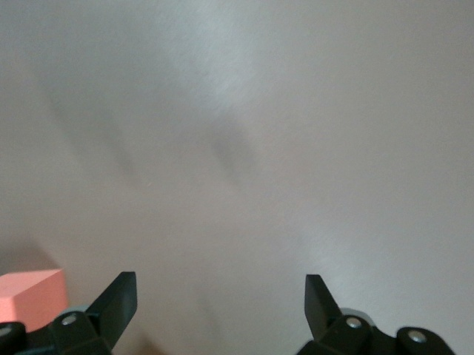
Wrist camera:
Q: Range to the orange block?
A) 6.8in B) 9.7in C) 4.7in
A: B
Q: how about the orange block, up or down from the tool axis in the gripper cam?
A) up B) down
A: B
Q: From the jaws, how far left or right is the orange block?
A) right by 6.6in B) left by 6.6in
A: B
